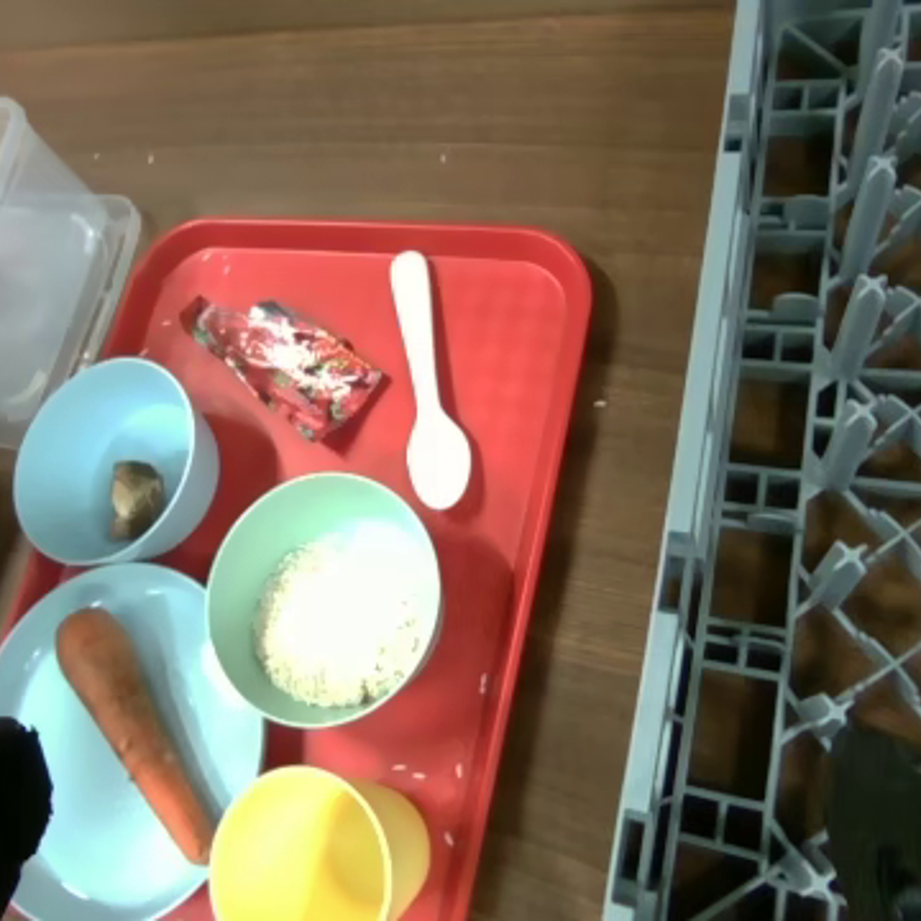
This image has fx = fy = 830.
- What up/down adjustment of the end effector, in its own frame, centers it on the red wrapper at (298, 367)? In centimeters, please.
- down by 7.8 centimeters
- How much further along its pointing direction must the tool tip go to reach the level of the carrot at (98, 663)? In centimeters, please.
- 27.0 centimeters
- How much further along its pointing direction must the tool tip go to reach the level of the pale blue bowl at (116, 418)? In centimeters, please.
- 37.4 centimeters
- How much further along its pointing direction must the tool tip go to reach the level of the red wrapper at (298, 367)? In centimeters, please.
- 38.0 centimeters
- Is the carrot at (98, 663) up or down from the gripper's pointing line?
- down
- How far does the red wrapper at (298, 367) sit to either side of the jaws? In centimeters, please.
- left by 7.7 centimeters
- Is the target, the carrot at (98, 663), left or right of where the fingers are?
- left
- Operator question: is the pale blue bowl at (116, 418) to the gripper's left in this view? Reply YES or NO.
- YES
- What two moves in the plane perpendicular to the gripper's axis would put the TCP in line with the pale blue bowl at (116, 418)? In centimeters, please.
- left by 18.4 centimeters / down by 10.7 centimeters
